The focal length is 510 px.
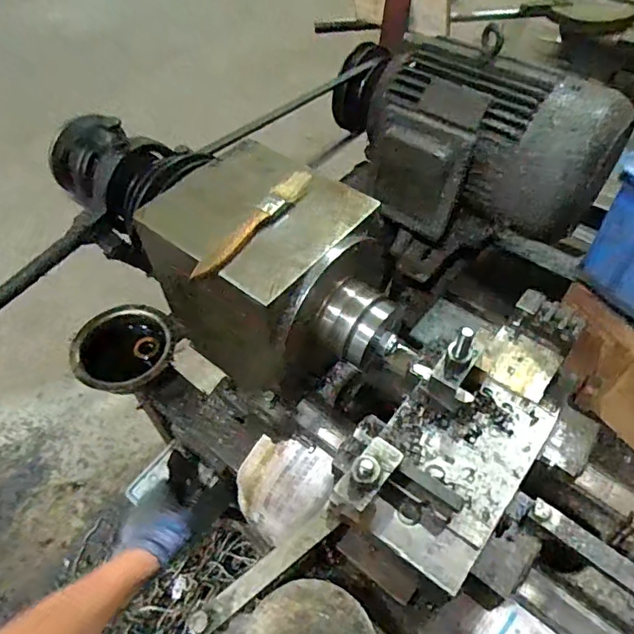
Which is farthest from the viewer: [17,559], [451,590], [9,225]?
[17,559]

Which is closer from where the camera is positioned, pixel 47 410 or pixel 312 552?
pixel 312 552

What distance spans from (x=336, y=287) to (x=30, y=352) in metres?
1.30

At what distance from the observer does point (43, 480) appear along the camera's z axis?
1.36 m

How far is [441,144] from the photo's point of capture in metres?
0.59

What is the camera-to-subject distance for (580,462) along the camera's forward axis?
472 millimetres

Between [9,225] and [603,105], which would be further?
[9,225]

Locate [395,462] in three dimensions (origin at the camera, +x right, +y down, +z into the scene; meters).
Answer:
(0.058, 0.108, 0.378)

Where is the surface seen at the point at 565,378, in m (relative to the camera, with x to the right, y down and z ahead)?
(0.253, 0.063, 0.517)

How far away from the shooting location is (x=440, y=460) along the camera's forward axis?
0.41 metres

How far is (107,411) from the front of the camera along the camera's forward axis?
1.49 m

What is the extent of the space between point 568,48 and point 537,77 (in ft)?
2.25

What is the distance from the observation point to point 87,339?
67.9 centimetres

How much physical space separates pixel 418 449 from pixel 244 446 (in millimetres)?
311

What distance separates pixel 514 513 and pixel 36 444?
4.487 ft

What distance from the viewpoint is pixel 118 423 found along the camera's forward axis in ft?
4.89

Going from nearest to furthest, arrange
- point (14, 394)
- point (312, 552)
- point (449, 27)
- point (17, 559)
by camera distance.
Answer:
point (312, 552) → point (449, 27) → point (17, 559) → point (14, 394)

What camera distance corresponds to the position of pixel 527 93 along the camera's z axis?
0.60 meters

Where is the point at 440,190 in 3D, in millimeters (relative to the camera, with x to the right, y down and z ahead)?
(149, -153, 615)

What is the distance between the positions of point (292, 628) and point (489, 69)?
0.62 meters

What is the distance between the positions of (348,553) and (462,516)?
0.10 metres

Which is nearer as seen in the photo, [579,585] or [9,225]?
[579,585]

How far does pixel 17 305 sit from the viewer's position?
139.4cm
